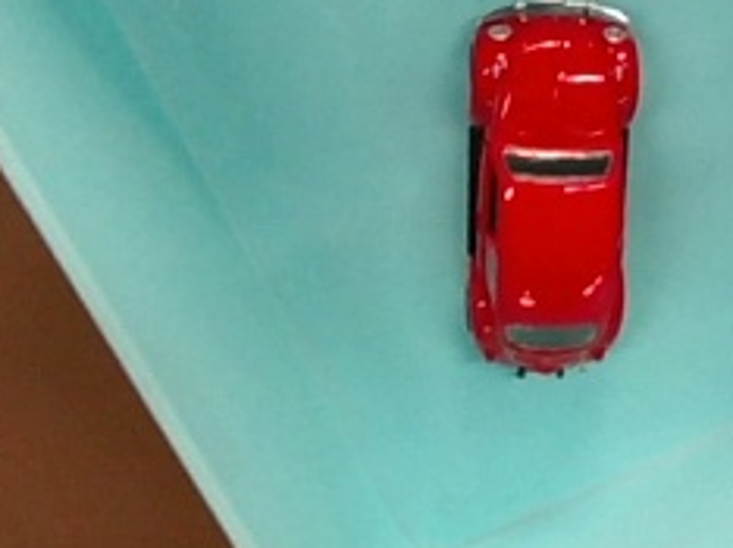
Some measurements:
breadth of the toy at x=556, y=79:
41 mm
